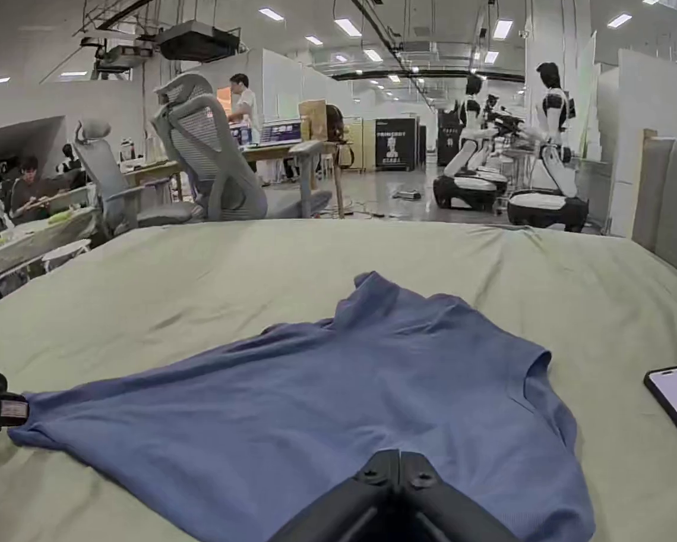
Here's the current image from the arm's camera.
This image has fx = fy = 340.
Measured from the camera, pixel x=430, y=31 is 6861 millimeters away.
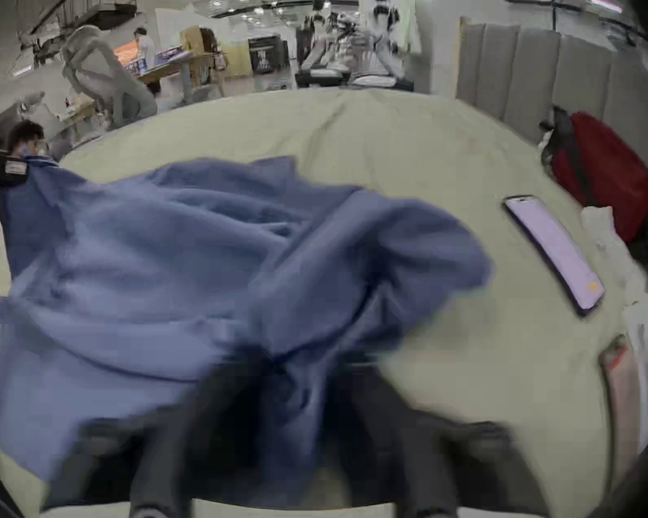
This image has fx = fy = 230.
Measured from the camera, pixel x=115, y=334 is 91 millimeters away.
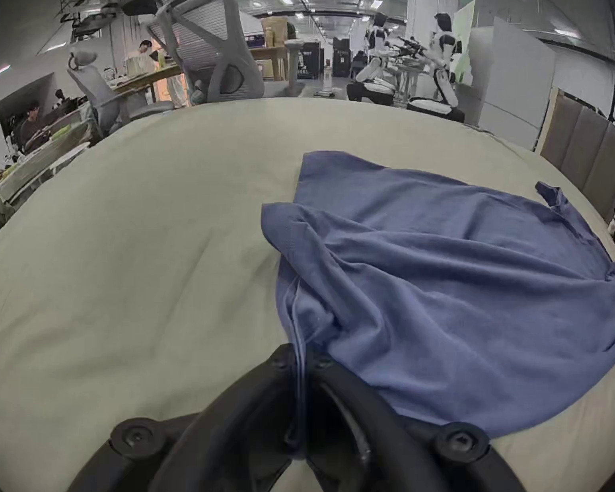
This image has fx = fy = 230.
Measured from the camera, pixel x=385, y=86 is 2754 millimeters away.
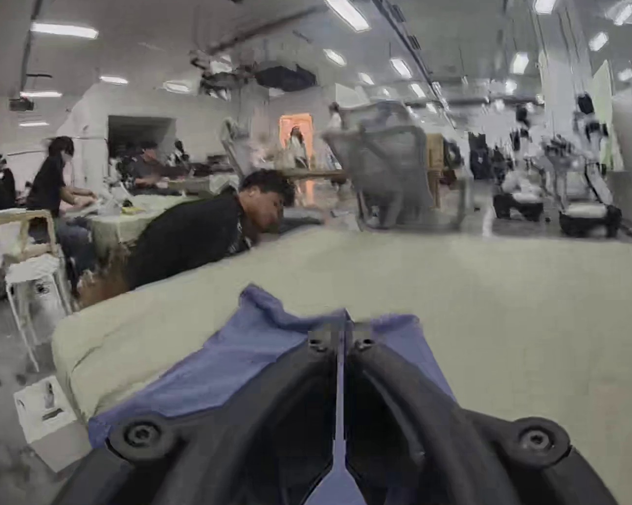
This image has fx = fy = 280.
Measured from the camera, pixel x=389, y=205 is 1177 millimeters away.
